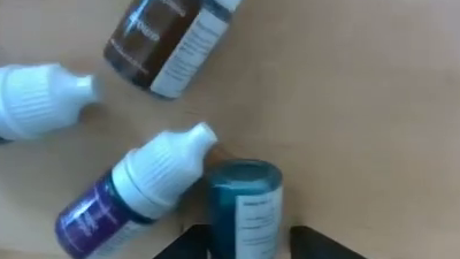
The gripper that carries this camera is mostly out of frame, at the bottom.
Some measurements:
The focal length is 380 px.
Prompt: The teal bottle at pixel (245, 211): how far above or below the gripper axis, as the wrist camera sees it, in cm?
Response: up 1.8 cm

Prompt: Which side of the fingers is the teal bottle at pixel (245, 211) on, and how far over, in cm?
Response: left 0.5 cm

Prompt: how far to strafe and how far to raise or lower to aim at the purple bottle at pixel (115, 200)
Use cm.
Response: left 3.6 cm / up 2.1 cm

